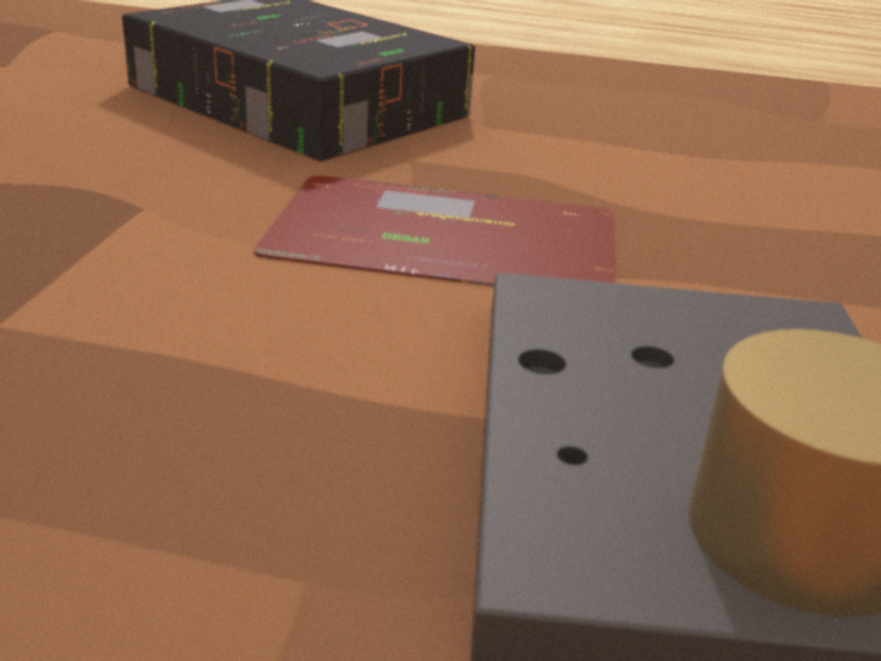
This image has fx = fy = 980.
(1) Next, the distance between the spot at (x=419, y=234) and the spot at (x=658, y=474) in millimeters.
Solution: 112
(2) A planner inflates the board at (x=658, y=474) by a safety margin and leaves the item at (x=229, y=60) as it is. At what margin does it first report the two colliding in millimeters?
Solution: 97
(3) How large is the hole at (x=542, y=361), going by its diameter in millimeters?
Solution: 9
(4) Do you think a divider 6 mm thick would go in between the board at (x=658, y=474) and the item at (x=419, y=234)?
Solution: yes
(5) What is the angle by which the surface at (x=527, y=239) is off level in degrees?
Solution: 0
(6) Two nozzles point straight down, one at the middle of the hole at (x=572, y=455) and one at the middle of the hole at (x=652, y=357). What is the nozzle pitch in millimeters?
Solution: 37
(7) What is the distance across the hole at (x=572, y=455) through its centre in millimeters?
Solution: 5
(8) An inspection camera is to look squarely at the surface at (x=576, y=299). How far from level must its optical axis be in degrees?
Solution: 90
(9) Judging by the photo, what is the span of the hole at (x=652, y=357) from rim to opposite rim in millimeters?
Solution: 8
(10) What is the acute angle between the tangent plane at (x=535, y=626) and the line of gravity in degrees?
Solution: 0
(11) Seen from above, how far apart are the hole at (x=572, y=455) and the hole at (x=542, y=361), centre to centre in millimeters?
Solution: 28
